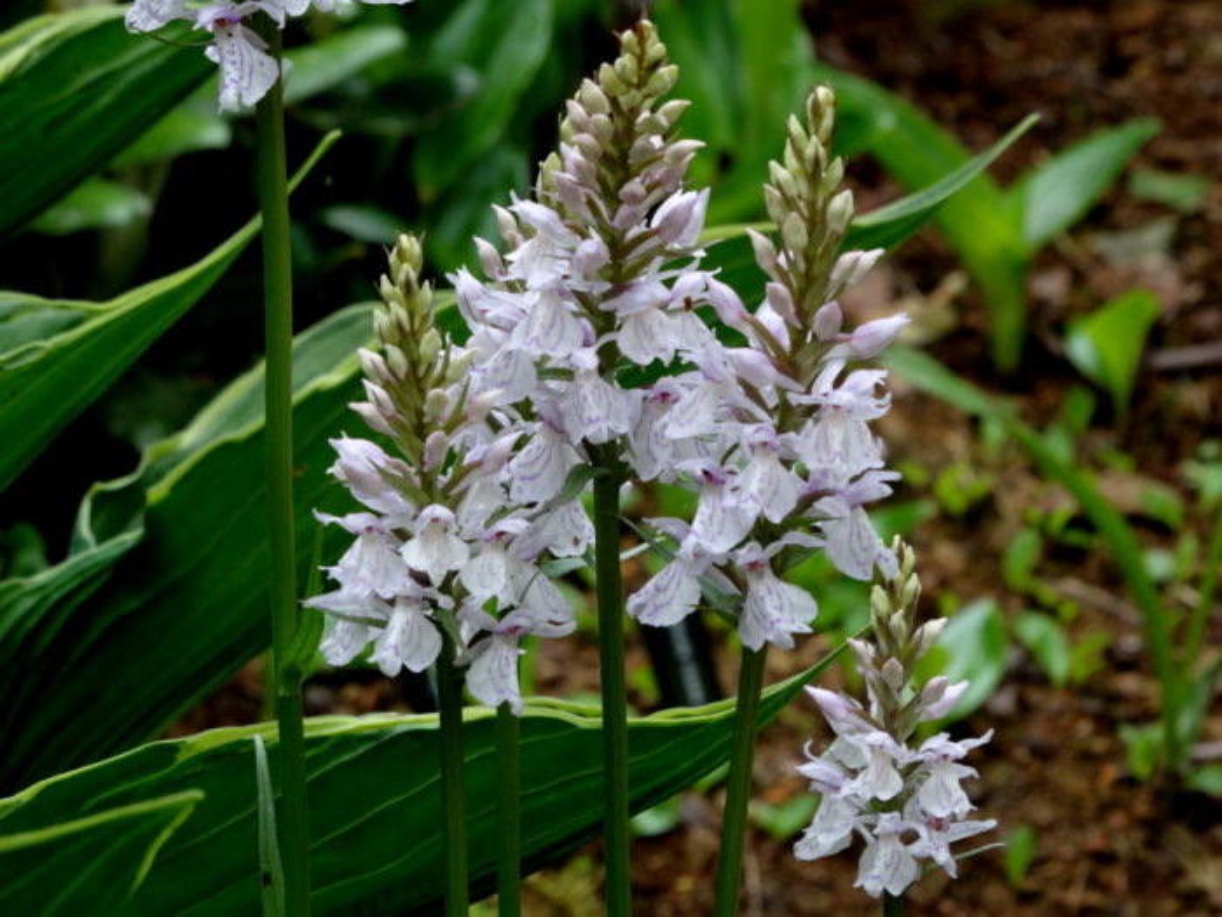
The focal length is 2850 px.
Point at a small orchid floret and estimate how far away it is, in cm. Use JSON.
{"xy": [435, 544], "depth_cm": 50.2}
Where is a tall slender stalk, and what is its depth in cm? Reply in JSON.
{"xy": [611, 685], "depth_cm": 52.2}
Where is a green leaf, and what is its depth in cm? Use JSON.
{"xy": [861, 227], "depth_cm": 69.8}
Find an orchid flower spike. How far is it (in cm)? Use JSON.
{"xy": [889, 755], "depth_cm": 54.9}
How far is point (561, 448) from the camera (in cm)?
51.1
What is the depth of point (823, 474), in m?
0.508
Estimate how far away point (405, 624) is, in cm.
50.5
